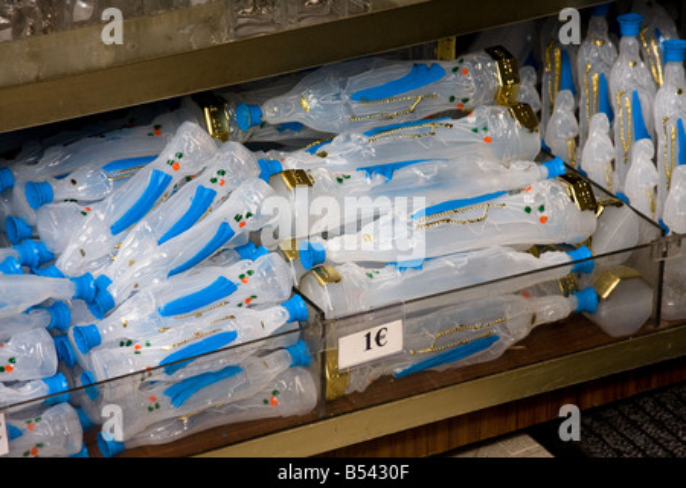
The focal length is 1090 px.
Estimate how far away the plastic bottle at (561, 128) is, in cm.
258.4
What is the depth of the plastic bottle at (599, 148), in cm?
251.6
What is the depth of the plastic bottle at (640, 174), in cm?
245.5
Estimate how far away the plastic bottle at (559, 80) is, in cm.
261.3
